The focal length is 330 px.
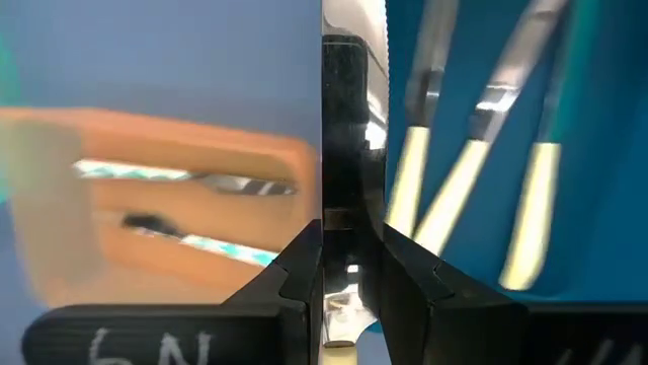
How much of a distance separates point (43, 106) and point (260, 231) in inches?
10.13

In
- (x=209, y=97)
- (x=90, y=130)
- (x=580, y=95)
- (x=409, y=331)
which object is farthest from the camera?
(x=90, y=130)

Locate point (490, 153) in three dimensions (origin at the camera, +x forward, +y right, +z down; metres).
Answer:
(0.232, 0.120, -0.018)

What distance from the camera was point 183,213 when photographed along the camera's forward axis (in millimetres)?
322

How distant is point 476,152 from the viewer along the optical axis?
22.9 cm

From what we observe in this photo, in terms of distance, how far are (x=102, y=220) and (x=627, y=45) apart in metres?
0.458

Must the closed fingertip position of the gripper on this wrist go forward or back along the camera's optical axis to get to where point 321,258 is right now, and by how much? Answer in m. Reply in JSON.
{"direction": "back", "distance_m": 0.032}

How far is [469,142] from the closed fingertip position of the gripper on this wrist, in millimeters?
161

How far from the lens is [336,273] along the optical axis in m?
0.094

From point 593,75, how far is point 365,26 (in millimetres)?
197

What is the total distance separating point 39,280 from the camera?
0.417 m

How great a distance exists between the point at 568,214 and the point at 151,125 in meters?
0.344

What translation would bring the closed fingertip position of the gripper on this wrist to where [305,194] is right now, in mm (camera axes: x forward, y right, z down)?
(171, -24, -6)

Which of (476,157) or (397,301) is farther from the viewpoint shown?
(476,157)

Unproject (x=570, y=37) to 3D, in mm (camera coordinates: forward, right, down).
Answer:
(199, 152, -87)

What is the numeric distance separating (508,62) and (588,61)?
45mm

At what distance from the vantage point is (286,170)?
0.277m

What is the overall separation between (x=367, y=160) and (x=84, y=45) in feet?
1.069

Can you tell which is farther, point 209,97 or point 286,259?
point 209,97

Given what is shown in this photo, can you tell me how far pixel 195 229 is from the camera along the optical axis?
1.066ft

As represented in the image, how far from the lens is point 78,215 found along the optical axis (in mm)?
323

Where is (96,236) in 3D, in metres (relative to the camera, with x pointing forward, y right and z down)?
(0.345, -0.238, 0.060)

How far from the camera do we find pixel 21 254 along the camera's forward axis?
41.3cm

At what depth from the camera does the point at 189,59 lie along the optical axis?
0.270m

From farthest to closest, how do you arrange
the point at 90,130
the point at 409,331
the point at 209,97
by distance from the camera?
the point at 90,130
the point at 209,97
the point at 409,331

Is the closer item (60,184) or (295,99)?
(295,99)

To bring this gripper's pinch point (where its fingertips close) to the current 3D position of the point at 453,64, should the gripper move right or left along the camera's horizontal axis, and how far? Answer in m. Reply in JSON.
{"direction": "right", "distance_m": 0.078}
